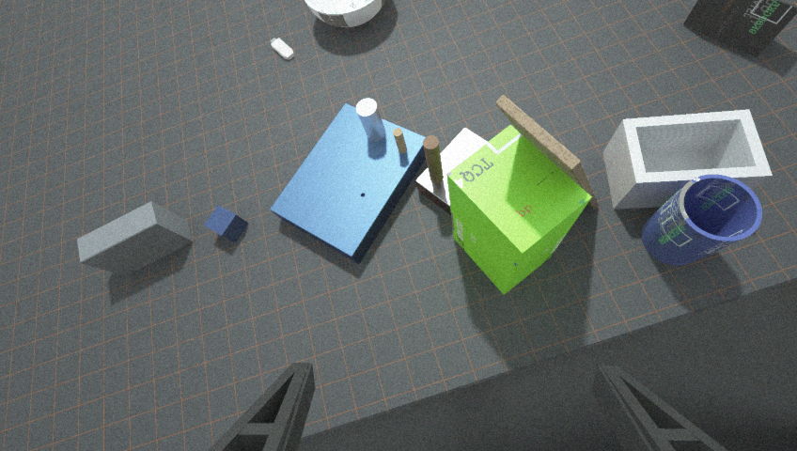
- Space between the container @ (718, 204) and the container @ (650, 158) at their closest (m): 0.004 m
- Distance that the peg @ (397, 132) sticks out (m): 0.029 m
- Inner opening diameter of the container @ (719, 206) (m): 0.042 m
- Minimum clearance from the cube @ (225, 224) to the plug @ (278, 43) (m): 0.194 m
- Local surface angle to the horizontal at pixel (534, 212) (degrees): 0°
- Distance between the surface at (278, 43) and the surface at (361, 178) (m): 0.226 m
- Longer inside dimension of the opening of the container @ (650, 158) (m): 0.072 m
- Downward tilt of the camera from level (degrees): 67°
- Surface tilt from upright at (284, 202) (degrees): 90°
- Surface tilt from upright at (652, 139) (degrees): 0°
